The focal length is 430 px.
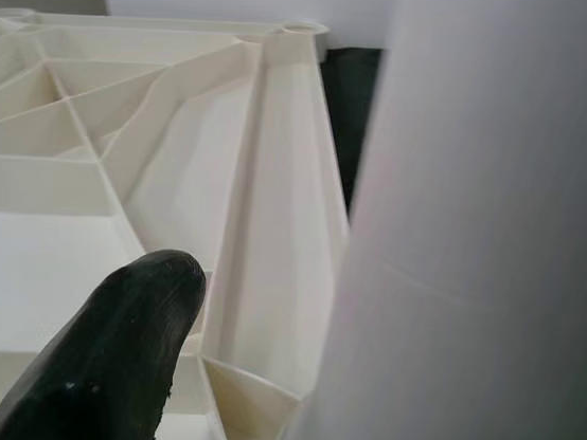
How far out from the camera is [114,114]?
0.281 m

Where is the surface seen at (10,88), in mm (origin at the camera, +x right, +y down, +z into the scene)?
(-183, -85, 271)

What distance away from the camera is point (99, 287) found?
0.285 feet

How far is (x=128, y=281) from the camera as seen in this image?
76 millimetres

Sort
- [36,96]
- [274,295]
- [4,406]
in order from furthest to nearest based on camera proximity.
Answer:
[36,96]
[274,295]
[4,406]

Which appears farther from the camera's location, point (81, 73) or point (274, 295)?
point (81, 73)

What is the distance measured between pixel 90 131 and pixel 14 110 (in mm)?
49

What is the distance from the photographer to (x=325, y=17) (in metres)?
0.458

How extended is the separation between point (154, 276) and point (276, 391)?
54 mm

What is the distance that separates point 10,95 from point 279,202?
0.192 meters

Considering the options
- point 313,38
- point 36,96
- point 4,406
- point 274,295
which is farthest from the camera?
point 313,38

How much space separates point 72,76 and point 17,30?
0.153 meters

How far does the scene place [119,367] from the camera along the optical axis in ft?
0.201

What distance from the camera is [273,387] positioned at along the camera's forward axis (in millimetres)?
116

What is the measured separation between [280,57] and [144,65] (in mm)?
122

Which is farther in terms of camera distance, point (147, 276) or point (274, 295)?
point (274, 295)

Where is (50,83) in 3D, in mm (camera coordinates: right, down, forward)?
(-175, -99, 303)

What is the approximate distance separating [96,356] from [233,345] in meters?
0.087

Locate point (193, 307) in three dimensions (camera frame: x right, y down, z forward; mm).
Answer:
(-21, 18, 89)

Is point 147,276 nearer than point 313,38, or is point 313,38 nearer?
point 147,276

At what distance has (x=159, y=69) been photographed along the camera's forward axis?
325mm

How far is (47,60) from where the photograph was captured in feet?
1.001

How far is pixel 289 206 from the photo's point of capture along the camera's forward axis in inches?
8.65
